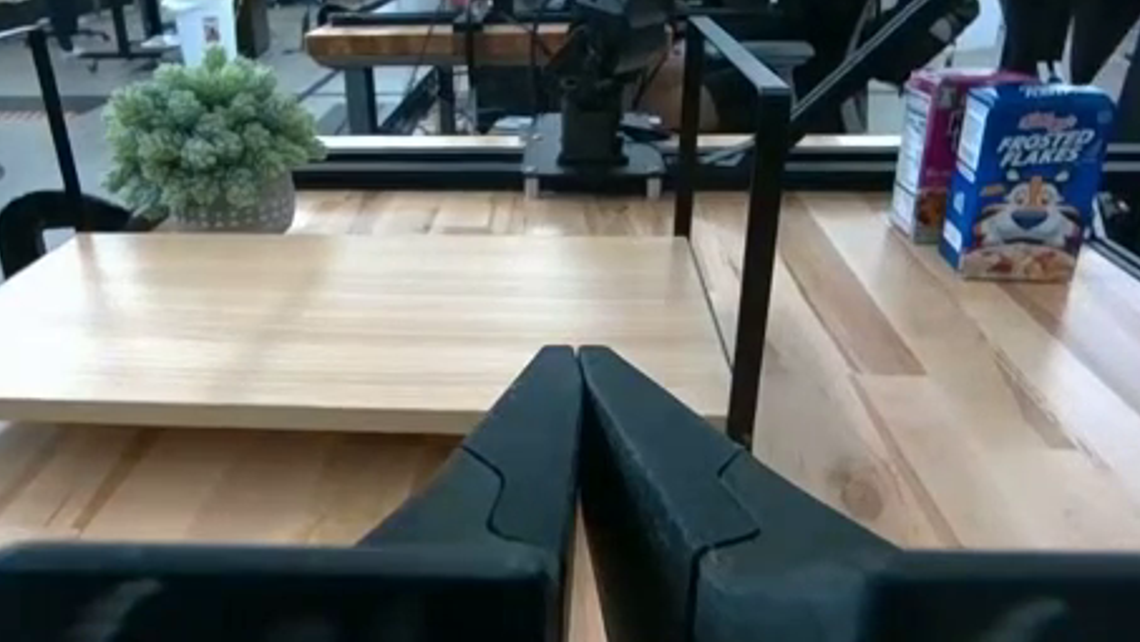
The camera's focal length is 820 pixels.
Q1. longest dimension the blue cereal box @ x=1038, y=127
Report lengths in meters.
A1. 0.13

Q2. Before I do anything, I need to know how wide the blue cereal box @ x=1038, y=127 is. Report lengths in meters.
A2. 0.09

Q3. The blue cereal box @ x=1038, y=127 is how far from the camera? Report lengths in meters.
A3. 0.52

